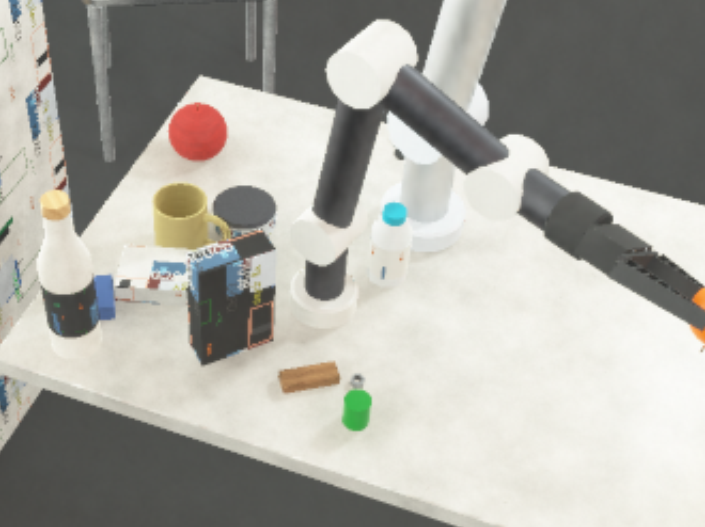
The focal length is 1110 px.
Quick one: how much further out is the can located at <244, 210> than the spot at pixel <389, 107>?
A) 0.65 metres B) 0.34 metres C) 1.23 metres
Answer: B
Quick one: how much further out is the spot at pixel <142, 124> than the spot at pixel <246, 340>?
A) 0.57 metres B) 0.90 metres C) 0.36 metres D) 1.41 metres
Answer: D
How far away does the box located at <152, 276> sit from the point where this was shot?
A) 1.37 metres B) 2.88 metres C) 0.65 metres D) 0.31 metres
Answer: A
